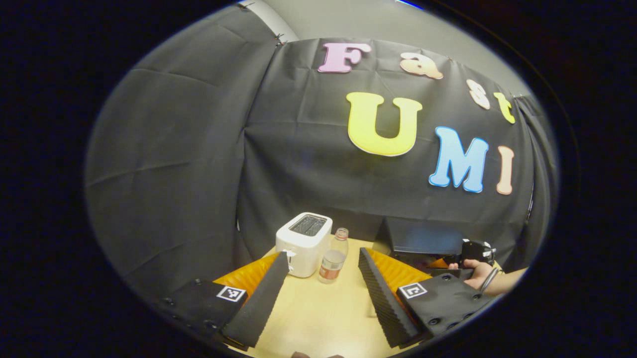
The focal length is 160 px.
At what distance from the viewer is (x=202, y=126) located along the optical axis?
486mm

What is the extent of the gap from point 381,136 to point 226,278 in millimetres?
730

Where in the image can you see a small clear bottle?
(332, 256)

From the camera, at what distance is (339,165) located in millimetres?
704

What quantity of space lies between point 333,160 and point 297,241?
0.436 meters

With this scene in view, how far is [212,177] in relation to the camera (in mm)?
596

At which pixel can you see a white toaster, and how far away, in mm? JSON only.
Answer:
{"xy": [304, 244], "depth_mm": 411}

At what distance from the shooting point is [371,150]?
65.3 cm

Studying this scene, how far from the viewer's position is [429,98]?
536mm

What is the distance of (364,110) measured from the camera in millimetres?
633

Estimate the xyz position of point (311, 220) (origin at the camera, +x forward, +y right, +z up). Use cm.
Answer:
(58.1, -2.6, -16.1)

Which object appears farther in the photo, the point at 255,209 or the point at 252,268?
the point at 255,209

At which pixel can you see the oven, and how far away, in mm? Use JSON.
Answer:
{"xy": [426, 241], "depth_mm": 379}

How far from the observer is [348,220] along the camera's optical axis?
29.24 inches

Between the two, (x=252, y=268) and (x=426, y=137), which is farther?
(x=426, y=137)

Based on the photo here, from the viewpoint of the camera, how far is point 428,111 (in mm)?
553

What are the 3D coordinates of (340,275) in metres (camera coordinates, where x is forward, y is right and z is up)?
(0.468, 0.076, -0.368)

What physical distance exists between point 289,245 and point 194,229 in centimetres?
47.9

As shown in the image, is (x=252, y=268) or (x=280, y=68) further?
(x=280, y=68)

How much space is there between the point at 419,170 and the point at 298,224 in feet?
1.920
